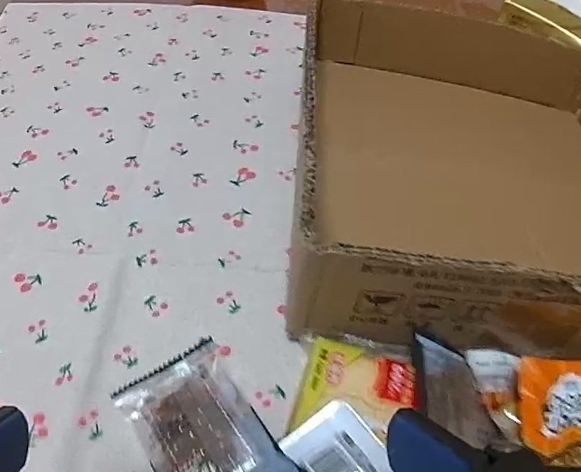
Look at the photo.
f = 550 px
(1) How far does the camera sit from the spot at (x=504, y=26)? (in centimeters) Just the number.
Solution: 39
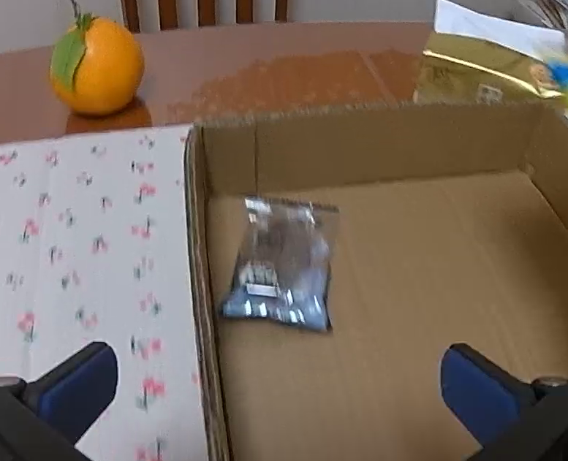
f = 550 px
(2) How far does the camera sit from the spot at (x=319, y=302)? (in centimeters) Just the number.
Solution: 28
